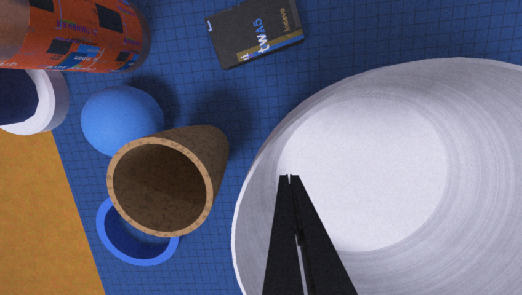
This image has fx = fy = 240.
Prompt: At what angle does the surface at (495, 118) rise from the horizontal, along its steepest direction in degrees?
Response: 80

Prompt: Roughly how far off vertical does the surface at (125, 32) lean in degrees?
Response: 0

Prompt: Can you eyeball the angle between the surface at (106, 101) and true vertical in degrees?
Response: 49

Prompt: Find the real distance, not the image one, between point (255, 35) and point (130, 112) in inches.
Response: 4.8

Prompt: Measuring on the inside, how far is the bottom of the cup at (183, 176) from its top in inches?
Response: 3.9

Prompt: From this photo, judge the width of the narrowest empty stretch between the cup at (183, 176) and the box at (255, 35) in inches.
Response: 2.1

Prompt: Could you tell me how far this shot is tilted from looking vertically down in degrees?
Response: 16

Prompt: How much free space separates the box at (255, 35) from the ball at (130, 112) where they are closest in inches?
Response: 2.7

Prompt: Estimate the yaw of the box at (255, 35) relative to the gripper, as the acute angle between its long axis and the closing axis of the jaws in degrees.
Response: 18

